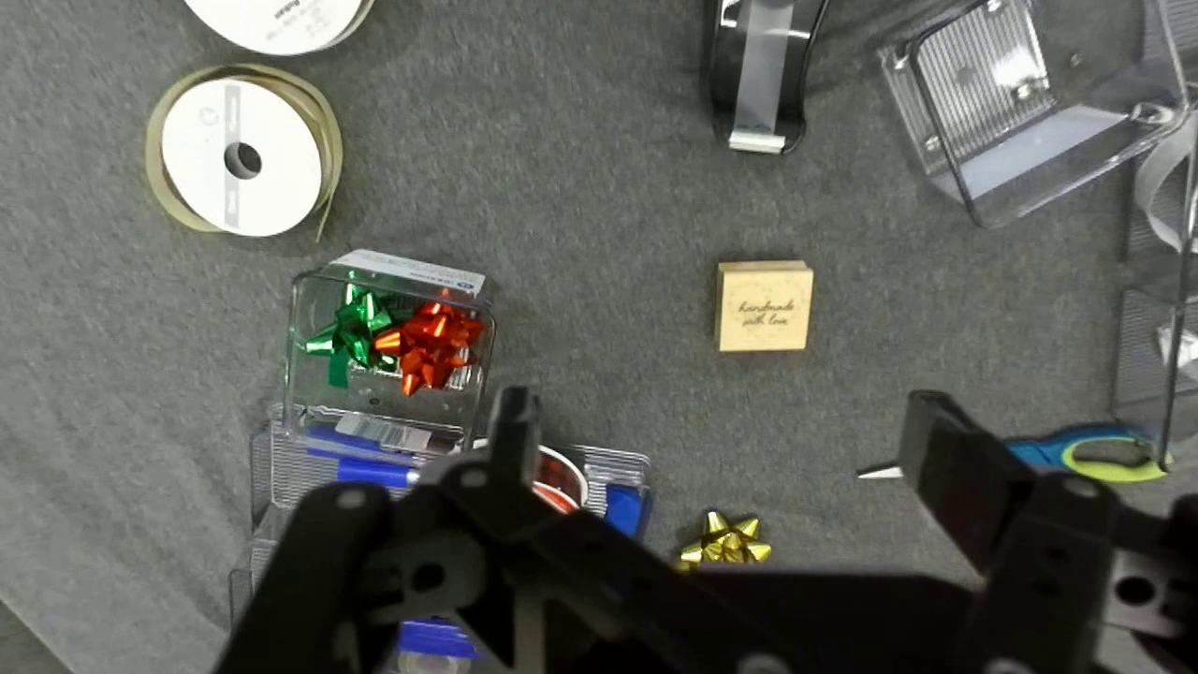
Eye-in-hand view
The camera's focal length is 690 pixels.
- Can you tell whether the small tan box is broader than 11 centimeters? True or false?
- False
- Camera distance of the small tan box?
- 40.1 centimeters
